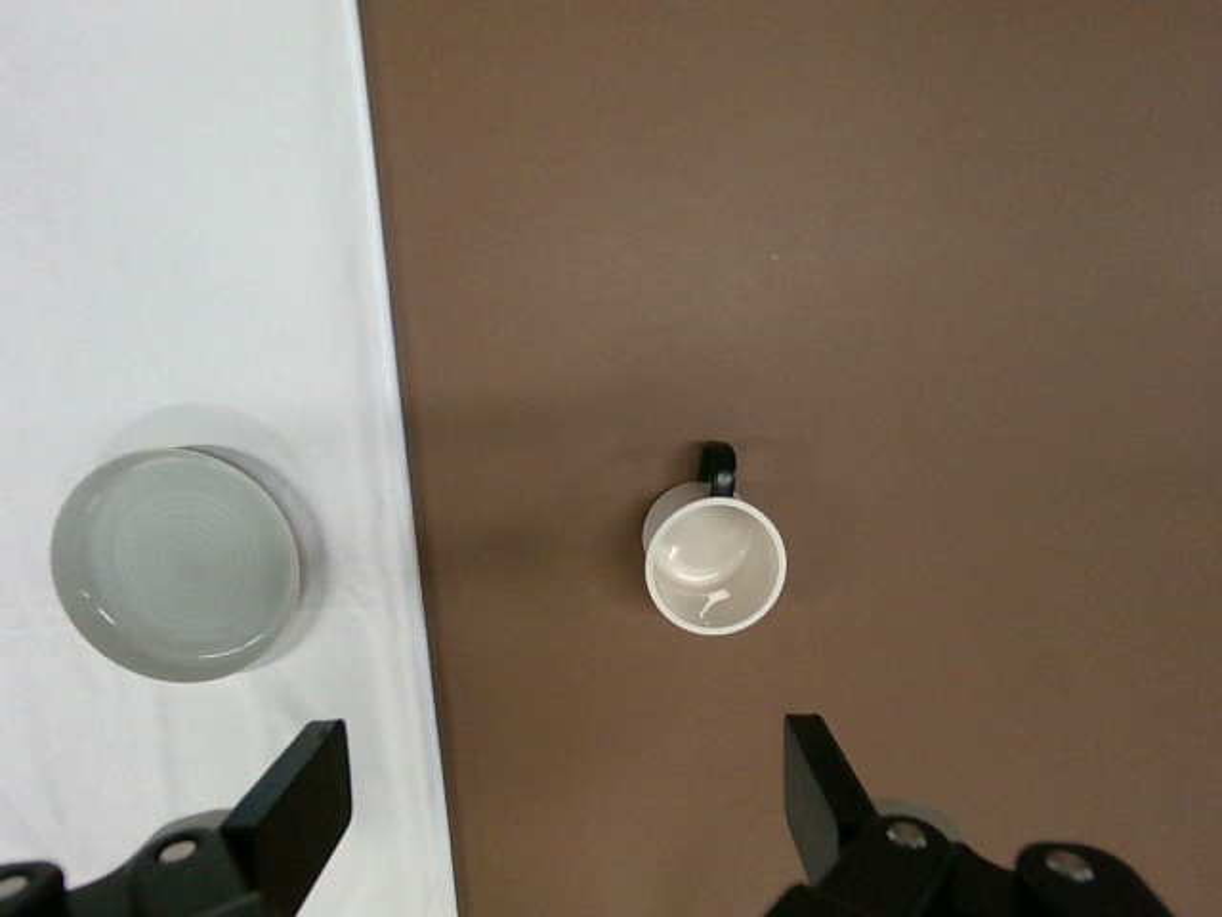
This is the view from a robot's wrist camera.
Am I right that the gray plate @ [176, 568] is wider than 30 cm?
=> No.
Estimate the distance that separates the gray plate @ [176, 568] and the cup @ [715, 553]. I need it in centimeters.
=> 42
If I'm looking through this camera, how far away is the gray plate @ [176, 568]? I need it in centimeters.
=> 57
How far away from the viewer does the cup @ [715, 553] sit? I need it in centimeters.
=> 58
